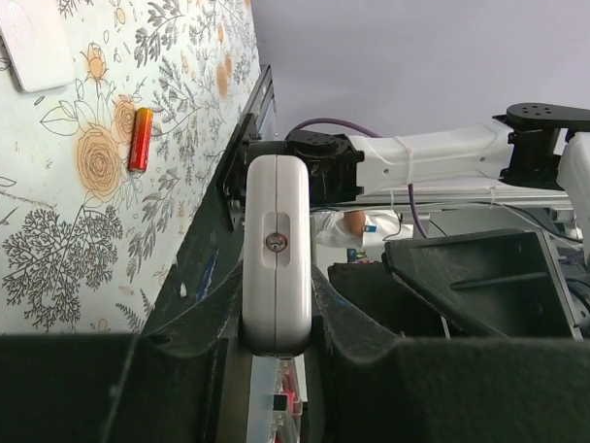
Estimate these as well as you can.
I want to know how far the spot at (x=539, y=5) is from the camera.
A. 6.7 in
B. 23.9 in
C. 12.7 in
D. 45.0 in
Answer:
B.
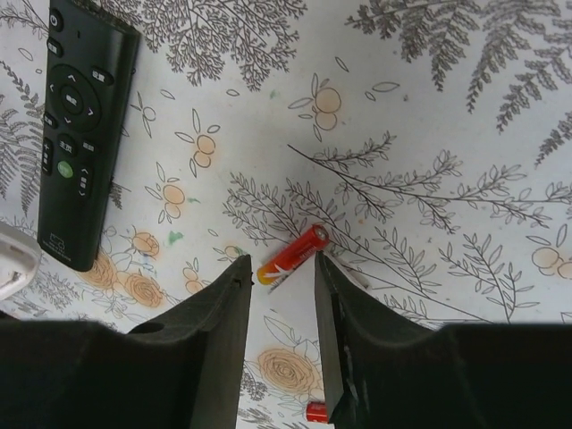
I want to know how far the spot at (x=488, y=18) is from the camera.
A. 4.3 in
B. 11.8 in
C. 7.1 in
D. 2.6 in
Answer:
A.
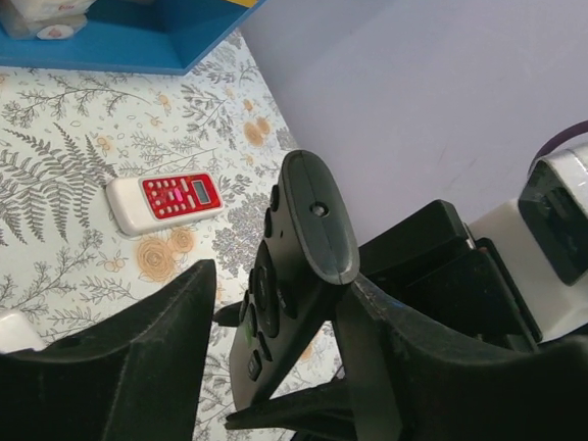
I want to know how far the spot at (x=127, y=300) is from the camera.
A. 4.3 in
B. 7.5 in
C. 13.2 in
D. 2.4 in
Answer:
C.
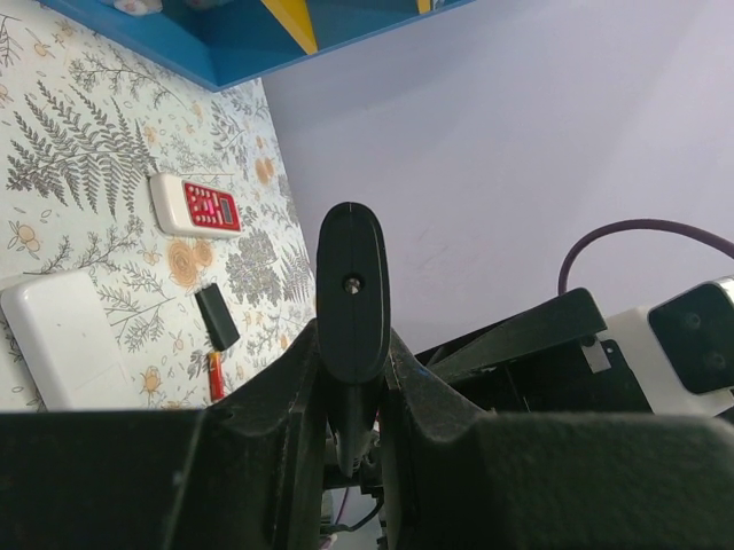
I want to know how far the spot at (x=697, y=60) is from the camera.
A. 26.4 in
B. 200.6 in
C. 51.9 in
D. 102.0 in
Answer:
A.
